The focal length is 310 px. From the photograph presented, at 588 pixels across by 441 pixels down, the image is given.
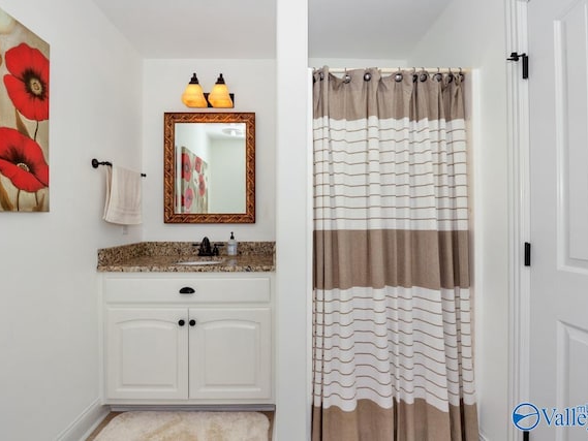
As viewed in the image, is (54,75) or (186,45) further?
(186,45)

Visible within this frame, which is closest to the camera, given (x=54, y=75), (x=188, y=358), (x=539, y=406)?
(x=539, y=406)

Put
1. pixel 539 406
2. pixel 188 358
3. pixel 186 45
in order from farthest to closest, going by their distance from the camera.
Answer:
pixel 186 45
pixel 188 358
pixel 539 406

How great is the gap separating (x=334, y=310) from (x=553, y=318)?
0.88m

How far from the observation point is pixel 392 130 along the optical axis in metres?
1.61

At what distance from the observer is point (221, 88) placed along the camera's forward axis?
7.73 ft

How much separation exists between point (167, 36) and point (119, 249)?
1.57 meters

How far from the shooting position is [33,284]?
56.3 inches

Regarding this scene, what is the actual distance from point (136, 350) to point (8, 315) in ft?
2.60

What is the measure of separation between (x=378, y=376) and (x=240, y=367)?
87 cm

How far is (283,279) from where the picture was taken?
59.5 inches

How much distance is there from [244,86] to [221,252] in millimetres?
1404

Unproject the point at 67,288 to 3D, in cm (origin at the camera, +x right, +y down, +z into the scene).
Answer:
(-121, 36, 166)

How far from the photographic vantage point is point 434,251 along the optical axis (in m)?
1.58

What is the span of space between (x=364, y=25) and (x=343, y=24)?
15cm

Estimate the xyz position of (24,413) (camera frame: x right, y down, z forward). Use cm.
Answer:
(-120, 86, 138)

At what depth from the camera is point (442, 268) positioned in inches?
64.0

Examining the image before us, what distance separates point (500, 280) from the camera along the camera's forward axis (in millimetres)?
1468

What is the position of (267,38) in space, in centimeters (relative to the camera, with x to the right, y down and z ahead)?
(-20, -133, 230)

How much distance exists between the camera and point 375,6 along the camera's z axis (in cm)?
199

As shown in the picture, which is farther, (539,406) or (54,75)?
(54,75)

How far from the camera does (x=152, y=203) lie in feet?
8.58
